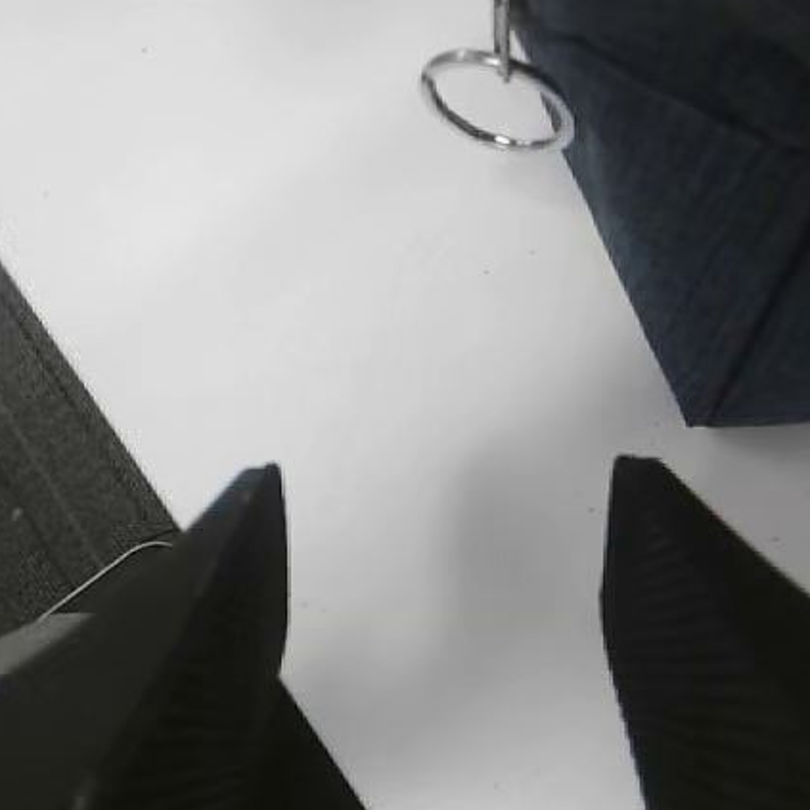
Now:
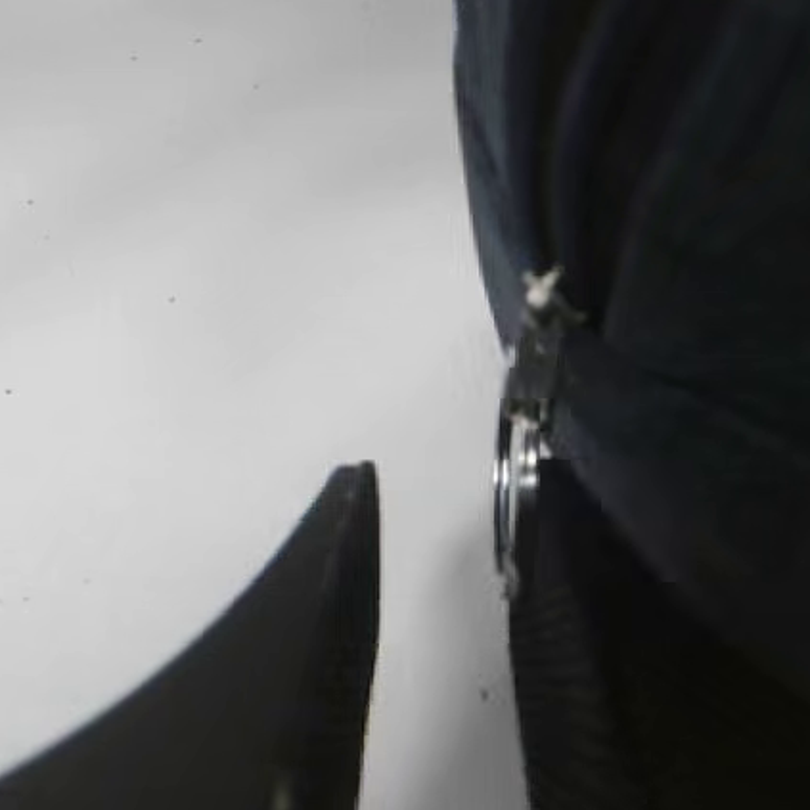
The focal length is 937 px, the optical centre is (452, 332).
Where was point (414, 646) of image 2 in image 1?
[433, 252]
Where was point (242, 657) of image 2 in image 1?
on the gripper
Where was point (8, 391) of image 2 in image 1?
[139, 49]
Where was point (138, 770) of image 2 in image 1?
on the gripper
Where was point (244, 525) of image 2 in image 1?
[317, 162]
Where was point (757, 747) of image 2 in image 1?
on the gripper
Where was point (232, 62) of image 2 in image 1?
out of view
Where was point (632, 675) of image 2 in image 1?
on the gripper
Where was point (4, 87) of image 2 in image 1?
out of view
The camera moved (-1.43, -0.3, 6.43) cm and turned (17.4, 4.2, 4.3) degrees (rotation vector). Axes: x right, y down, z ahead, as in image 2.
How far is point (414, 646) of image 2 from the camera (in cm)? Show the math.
In image 1: (433, 252)
Lens distortion: small
Corrected for the turn = (433, 252) rotated by (-17.4, -4.2, -4.3) degrees = (367, 545)
Shift in y = 545 - 646 = -101 px
Pixels from centre = 545 - 332 = 213 px
Depth = (focal length * move down - pixels from centre * move ahead) / shift = (937 * (-0.3) - 213 * 6.43) / (-101) = (-281.1 - 1369.59) / (-101) = -1650.69 / (-101) = 16.3 cm
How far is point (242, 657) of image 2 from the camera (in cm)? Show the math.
In image 1: it moves with the camera, so can't triangulate
Depth ~ 7.6 cm
